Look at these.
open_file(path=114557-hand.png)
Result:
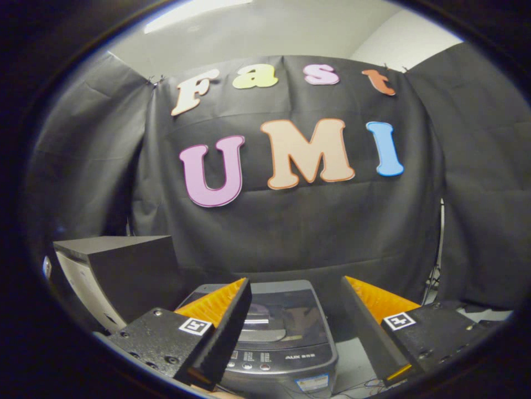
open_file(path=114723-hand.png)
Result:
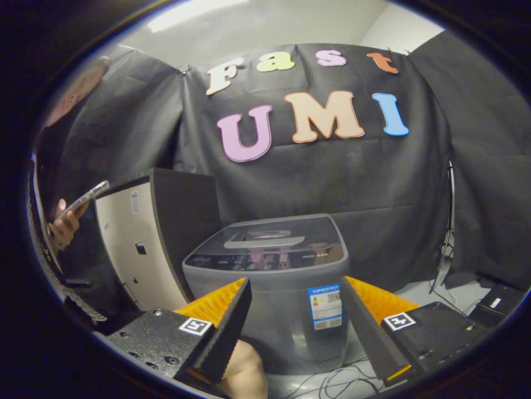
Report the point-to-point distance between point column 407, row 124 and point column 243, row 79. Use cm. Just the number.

83.4

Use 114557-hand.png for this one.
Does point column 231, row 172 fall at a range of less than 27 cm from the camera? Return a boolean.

False

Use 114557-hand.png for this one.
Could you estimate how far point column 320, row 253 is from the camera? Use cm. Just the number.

49.5

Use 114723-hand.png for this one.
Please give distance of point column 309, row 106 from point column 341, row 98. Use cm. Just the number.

15.5

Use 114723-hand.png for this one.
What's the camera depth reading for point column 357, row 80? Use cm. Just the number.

59.8

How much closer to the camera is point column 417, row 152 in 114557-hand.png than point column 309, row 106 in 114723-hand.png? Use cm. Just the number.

20.1

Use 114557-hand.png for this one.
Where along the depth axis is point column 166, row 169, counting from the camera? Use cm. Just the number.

56.4

